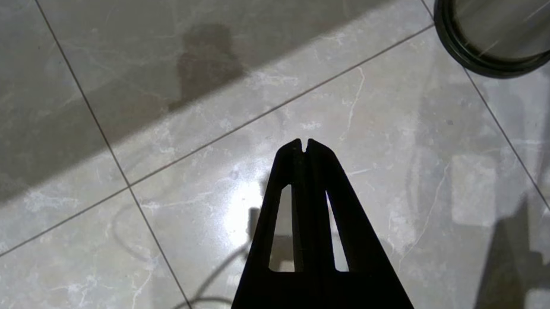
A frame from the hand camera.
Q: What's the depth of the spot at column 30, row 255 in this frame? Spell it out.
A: Sixty-four centimetres.
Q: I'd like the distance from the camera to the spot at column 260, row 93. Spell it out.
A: Sixty-nine centimetres.
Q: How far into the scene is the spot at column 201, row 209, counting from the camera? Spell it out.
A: Sixty-five centimetres.
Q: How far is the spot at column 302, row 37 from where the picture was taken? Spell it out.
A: Seventy-one centimetres.
